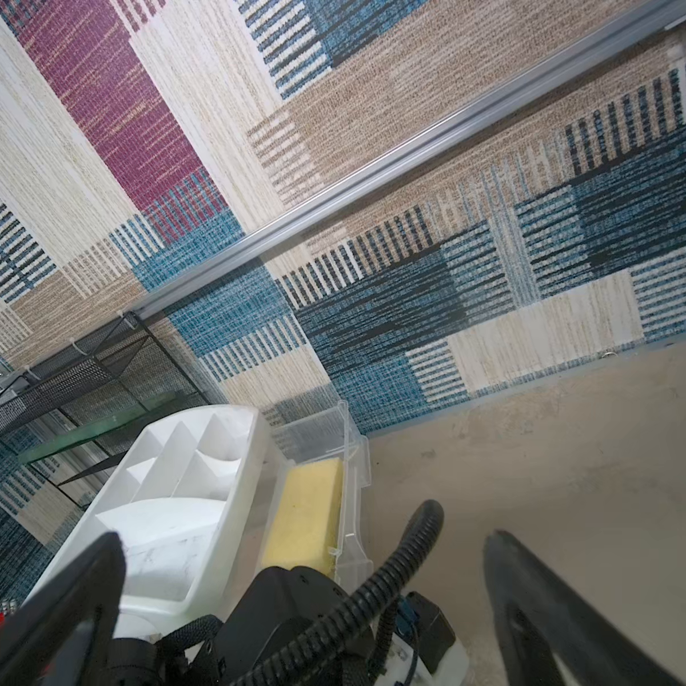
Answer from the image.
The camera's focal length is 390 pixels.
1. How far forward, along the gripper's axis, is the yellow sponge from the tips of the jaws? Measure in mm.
That'd be 201 millimetres.
